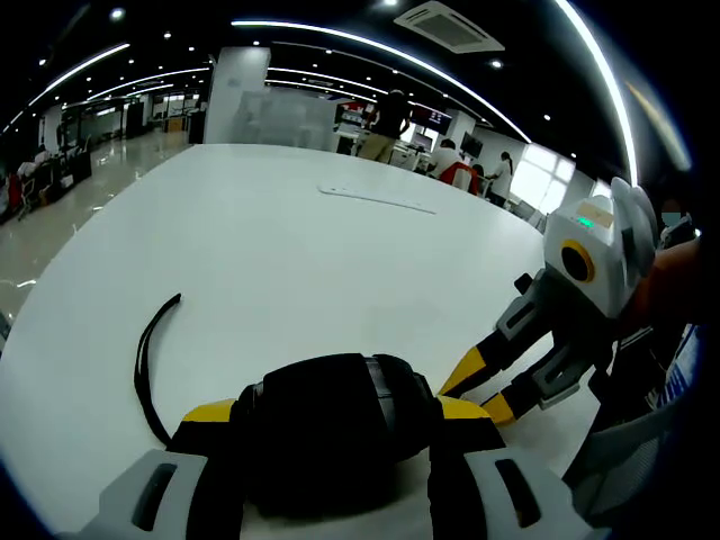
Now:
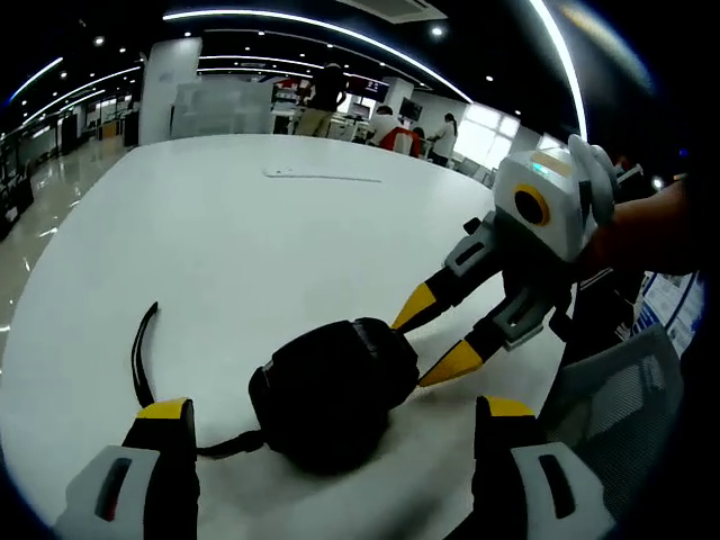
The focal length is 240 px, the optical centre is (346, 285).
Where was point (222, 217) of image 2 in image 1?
[267, 224]
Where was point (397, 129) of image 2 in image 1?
[458, 164]
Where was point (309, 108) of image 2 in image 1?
[373, 133]
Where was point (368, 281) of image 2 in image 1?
[407, 314]
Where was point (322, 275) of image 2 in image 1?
[359, 299]
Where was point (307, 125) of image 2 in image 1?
[370, 150]
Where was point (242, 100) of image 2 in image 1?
[307, 116]
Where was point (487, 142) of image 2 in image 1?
[543, 185]
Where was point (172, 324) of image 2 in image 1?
[190, 318]
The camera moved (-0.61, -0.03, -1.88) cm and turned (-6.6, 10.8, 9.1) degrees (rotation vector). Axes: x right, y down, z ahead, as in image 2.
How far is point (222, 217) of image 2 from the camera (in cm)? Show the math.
Same point in image 1: (267, 224)
Lens distortion: too large to triangulate
Depth by eye ≈ 28.9 cm
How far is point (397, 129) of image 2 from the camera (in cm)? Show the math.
Same point in image 1: (458, 164)
Lens distortion: too large to triangulate
Depth by eye ≈ 278.1 cm
